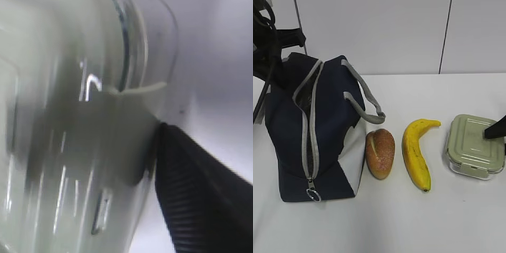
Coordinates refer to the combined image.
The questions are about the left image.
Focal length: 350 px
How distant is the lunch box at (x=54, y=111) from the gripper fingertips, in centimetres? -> 2.2 cm in a straight line.
